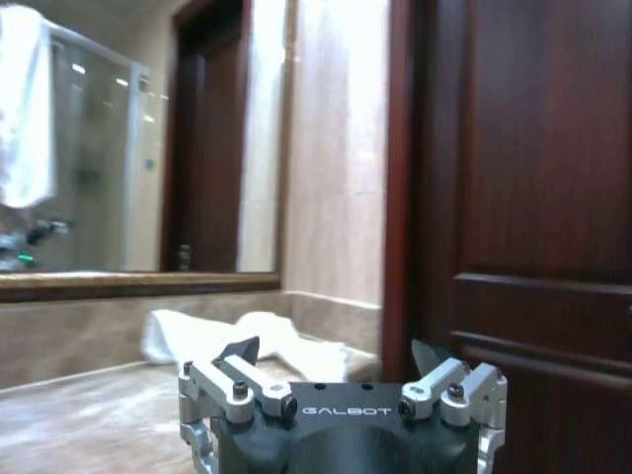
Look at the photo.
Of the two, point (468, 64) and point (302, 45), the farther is point (302, 45).
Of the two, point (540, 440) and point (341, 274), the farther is point (341, 274).
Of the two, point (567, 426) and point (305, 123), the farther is point (305, 123).
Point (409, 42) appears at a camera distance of 945 mm.
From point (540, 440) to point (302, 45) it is 1204 mm.
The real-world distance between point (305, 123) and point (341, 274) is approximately 454 mm.
